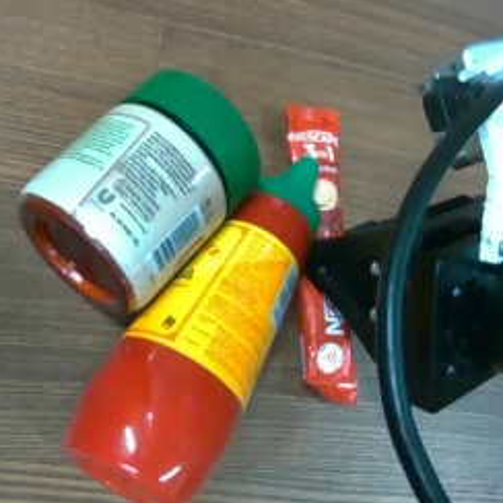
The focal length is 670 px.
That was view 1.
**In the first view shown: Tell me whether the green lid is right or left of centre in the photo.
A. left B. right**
A

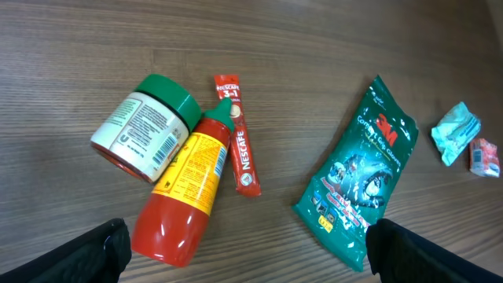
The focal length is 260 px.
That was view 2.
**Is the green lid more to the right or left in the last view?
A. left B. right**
A

